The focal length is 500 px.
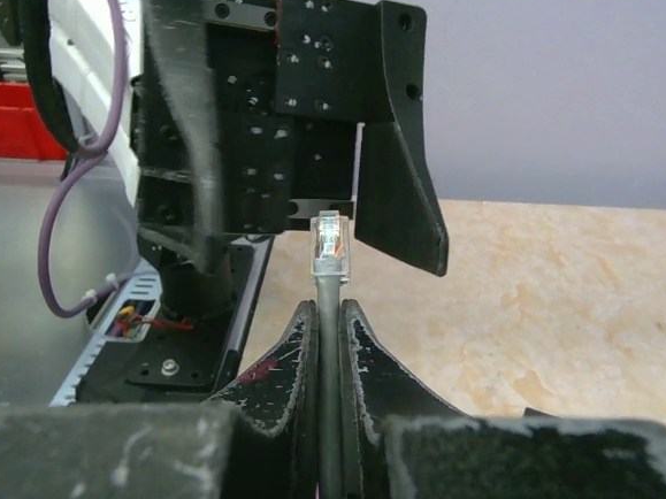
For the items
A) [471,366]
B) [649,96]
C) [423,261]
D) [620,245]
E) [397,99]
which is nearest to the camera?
[423,261]

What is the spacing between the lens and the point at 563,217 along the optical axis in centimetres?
63.8

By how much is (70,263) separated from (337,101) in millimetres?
432

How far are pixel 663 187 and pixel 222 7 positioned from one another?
73.9 cm

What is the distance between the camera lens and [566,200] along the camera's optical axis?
73.3 cm

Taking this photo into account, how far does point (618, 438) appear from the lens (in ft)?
0.105

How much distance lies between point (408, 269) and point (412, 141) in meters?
0.370

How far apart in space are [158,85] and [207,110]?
3.8 centimetres

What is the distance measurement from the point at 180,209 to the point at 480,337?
34.0 cm

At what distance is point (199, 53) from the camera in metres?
0.170

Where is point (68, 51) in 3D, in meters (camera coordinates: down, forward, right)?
(-0.156, 0.393, -0.208)

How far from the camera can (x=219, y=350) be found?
0.422 metres

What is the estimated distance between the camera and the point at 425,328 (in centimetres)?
46.2

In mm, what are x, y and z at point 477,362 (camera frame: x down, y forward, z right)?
(98, 428, 126)

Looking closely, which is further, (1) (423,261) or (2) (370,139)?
(2) (370,139)

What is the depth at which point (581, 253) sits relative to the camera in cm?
57.1

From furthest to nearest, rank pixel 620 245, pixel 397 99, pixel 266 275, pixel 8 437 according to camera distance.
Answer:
pixel 620 245
pixel 266 275
pixel 397 99
pixel 8 437

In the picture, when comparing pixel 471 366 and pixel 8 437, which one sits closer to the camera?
pixel 8 437

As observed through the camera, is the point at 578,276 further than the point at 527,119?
No

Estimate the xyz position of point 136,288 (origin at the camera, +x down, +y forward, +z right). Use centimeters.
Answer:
(3.8, 50.0, -19.5)

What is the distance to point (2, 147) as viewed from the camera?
72.1 cm

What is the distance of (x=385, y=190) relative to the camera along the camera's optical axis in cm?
18.6

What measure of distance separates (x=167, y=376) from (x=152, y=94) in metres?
0.272
